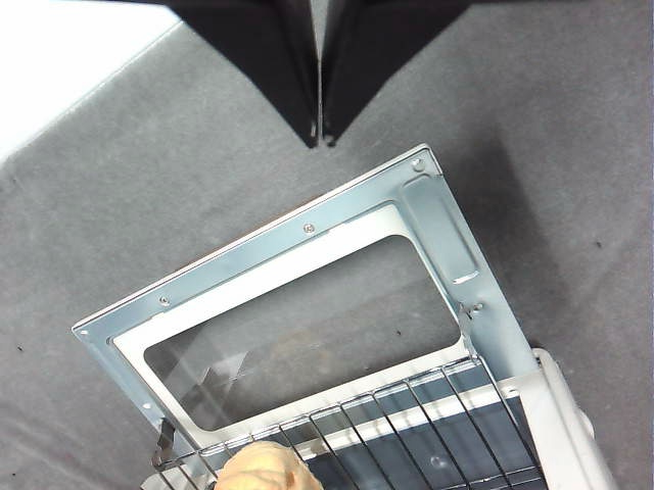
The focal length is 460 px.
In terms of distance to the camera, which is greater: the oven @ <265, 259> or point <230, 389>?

point <230, 389>

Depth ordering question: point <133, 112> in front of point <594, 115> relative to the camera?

no

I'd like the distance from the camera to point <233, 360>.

0.389 m

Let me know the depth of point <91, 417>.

0.448 m

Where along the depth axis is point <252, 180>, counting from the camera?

0.321 m

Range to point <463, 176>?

0.296 m

